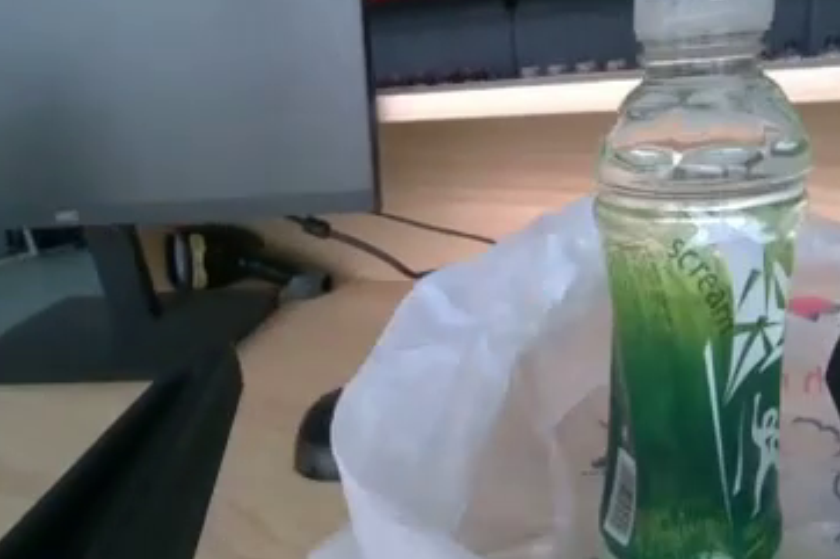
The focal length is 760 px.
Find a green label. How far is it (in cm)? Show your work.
Position in the image: (697, 393)
Edges: (611, 394), (780, 392)
Size in the image = √((780 - 611)² + (394 - 392)²) = 169 px
Physical size ≈ 5.6 cm
Depth = focal length · physical size / size in the image = 760 · 5.6 / 169 = 25.2 cm
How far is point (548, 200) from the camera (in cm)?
63.6
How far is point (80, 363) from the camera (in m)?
0.609
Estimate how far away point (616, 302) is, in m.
0.253
